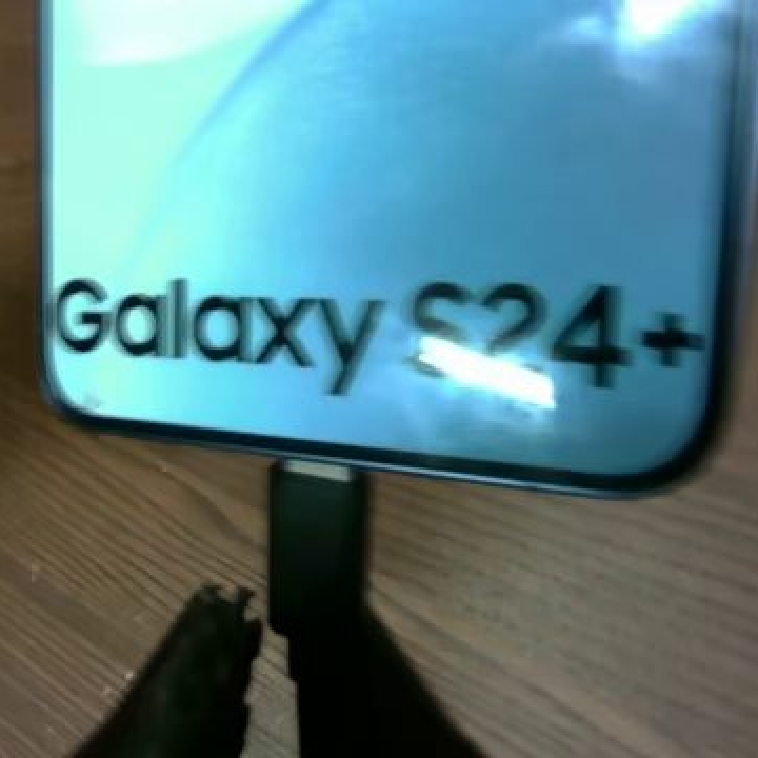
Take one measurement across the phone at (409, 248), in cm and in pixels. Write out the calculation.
Real size ≈ 7.5 cm
Endpoints: (43, 248), (750, 248)
Apparent size = 750 − 43 = 707 px
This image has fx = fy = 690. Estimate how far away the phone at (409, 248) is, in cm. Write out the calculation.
Distance from the camera = focal length × real size / apparent size = 690 × 7.5 / 707 = 7.3 cm
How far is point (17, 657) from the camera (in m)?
0.293
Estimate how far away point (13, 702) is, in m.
0.285
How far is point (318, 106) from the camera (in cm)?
6.9
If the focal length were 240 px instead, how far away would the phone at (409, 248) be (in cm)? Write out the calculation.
Distance from the camera = focal length × real size / apparent size = 240 × 7.5 / 707 = 2.5 cm
